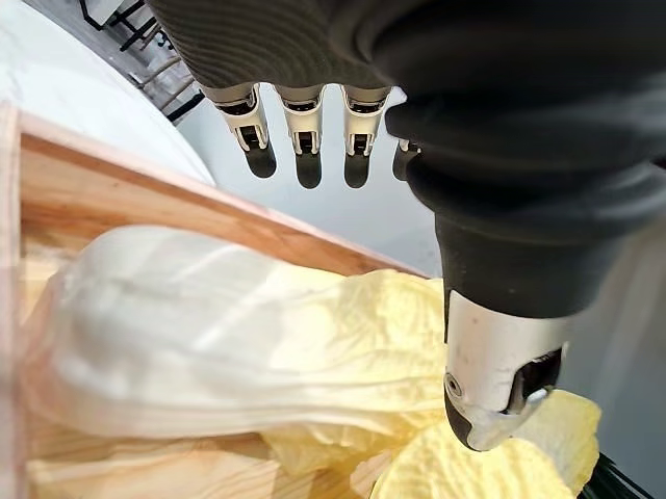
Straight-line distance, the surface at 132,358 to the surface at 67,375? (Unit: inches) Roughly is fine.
1 inch

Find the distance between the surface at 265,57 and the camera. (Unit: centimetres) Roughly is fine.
8 centimetres

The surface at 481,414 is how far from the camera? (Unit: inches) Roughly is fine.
3 inches

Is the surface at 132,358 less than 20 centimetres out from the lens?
Yes

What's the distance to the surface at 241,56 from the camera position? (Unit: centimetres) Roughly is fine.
8 centimetres

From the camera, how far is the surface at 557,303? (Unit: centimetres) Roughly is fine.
6 centimetres

